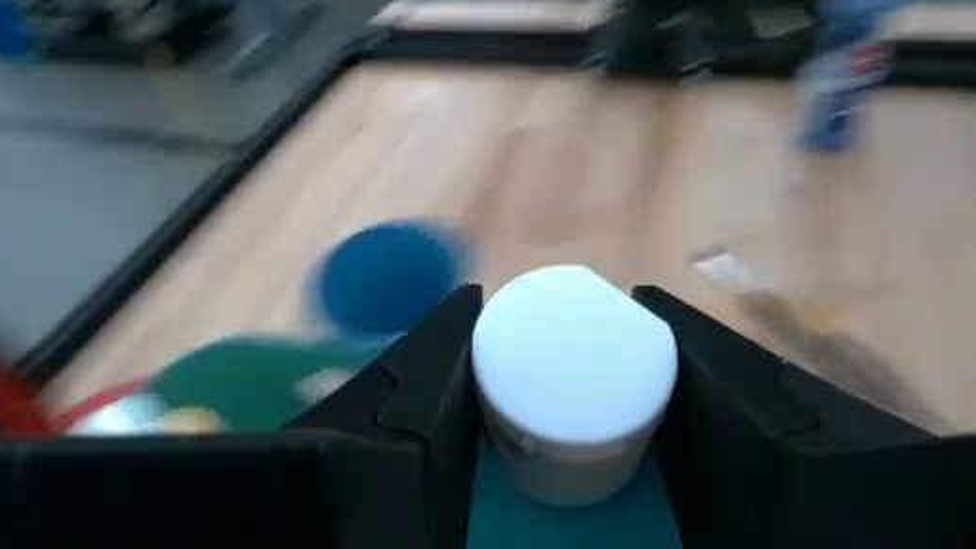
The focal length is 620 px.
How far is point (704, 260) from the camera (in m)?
0.466
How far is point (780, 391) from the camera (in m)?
0.066
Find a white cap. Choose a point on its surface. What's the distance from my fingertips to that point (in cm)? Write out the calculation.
Where the fingertips would meet: at (561, 318), depth: about 11.0 cm
White cap: at (570, 368), depth: about 7.9 cm
Forward = object depth - fingertip depth = 7.9 - 11.0 = -3.1 cm
Right of the fingertips: about -0.2 cm
Down from the fingertips: about 0.1 cm
Distance = sqrt(forward^2 + right^2 + down^2) = sqrt((-3.1)^2 + (-0.2)^2 + 0.1^2) = 3.1 cm
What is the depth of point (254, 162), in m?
0.635
